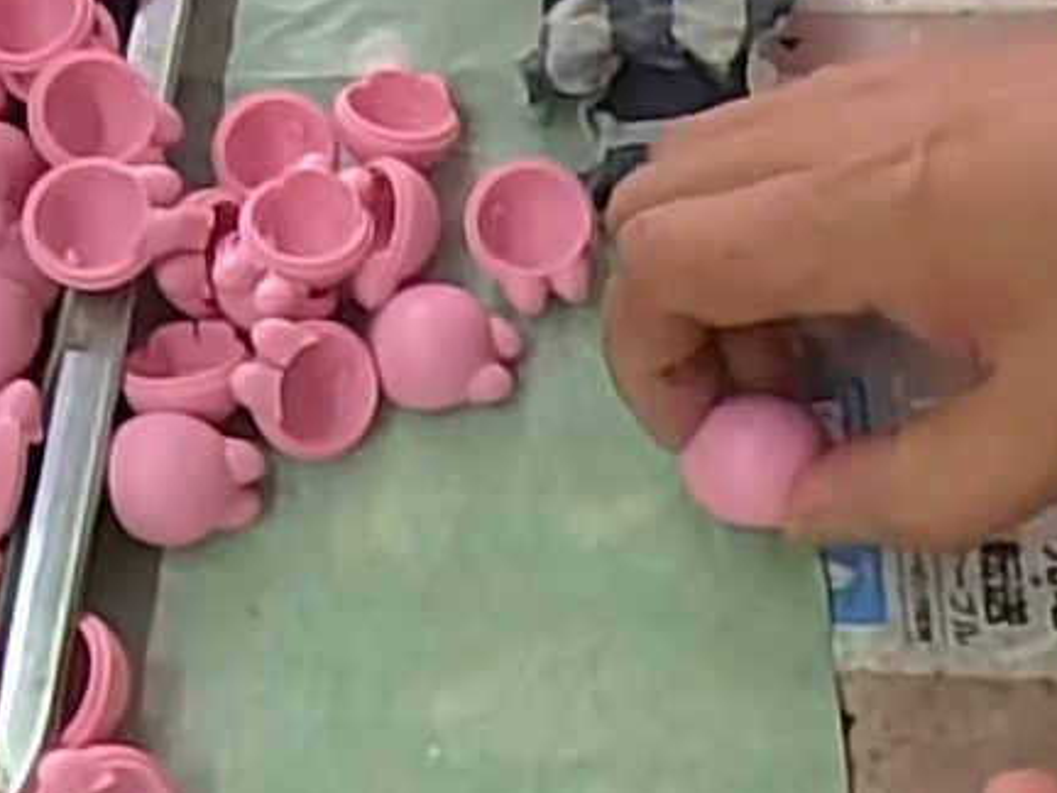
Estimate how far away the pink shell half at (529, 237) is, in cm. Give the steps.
Edge pixels: (529, 158), (530, 317)
Physical span: about 3.6 cm
Span in pixels = sqrt((530 - 529)^2 + (317 - 158)^2) = 159 px
Focal length: about 1650 px
Depth = focal length * physical span / span in pixels = 1650 * 3.6 / 159 = 37.4 cm
